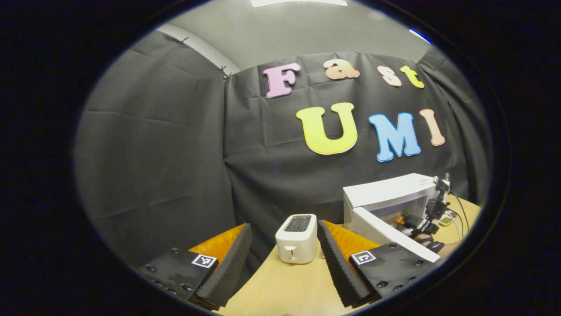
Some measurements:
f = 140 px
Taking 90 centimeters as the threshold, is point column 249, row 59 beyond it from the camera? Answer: yes
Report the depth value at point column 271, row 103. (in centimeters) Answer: Roughly 88.4 centimeters.
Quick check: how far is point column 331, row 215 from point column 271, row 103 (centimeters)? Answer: They're about 90.0 centimeters apart.
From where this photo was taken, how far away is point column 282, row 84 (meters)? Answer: Around 0.883 meters.
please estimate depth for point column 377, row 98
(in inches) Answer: I'd estimate 27.2 inches.
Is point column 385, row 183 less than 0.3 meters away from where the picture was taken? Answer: no
